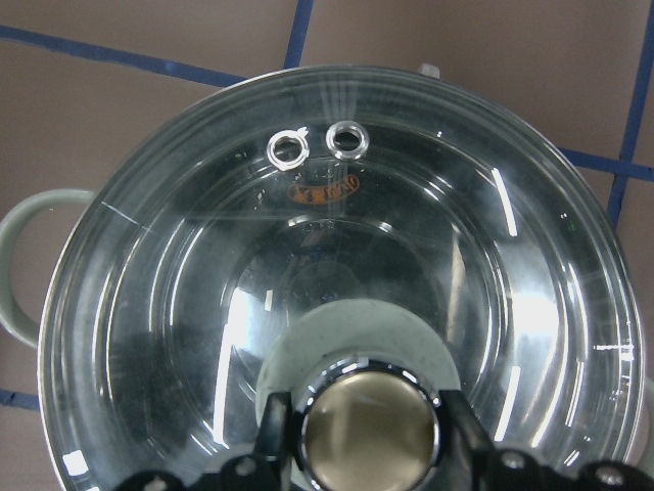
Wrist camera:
The camera sees point (x=382, y=305) at a depth of 159 mm.
By my estimate, point (x=581, y=282) is 195 mm from the camera.
The depth of point (x=499, y=53) is 325 mm.
The z-distance from the camera to point (x=636, y=409) is 192 mm.
The z-distance from the camera to point (x=543, y=411) is 215 mm.
